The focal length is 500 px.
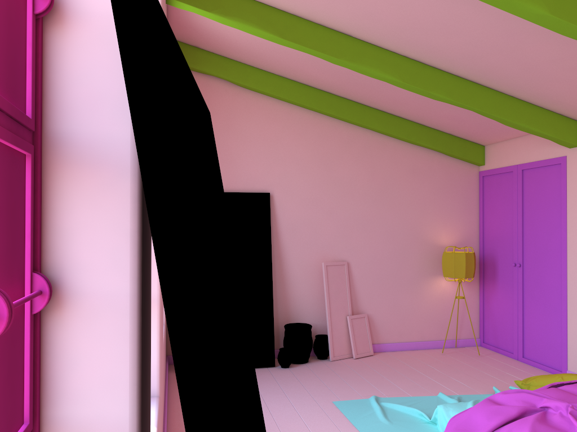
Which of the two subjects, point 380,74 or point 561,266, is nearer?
point 380,74

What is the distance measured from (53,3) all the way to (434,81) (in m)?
4.70

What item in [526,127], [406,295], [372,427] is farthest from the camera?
[406,295]

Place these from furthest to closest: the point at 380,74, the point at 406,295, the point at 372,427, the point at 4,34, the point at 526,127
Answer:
the point at 406,295 > the point at 526,127 > the point at 380,74 > the point at 372,427 > the point at 4,34

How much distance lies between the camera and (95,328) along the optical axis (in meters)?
1.06

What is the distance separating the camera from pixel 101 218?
41.9 inches

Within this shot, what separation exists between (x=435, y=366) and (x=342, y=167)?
2.86 metres

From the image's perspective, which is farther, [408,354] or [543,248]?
[408,354]

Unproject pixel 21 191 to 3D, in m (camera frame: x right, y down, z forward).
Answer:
(-0.51, -0.06, 0.95)

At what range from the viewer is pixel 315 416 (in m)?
4.60

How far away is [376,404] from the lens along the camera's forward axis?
4840mm

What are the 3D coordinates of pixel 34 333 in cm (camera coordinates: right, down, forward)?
(-52, 23, 101)

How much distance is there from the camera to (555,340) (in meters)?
5.92

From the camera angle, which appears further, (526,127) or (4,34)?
(526,127)

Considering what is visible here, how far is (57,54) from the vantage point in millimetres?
1048

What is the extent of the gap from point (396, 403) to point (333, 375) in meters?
1.07

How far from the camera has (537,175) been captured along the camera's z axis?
20.5ft

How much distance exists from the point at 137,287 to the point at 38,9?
60 centimetres

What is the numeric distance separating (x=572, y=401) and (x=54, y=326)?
4120mm

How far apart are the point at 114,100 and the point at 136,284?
15.8 inches

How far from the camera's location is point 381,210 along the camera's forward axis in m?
7.02

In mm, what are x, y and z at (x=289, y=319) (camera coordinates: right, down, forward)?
(19, 1318, 6708)

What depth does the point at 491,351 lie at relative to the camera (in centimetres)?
701
